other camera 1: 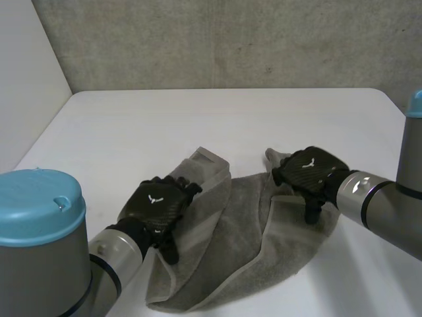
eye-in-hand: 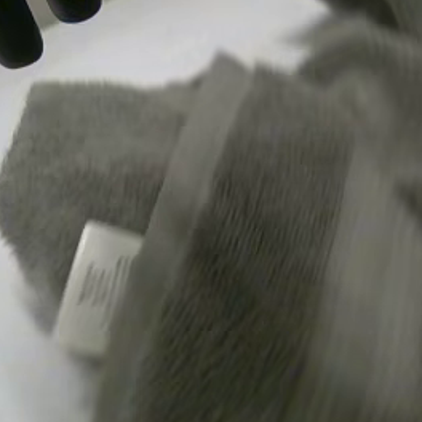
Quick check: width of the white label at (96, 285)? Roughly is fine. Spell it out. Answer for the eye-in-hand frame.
Two centimetres
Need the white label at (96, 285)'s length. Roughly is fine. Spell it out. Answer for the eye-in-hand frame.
Five centimetres
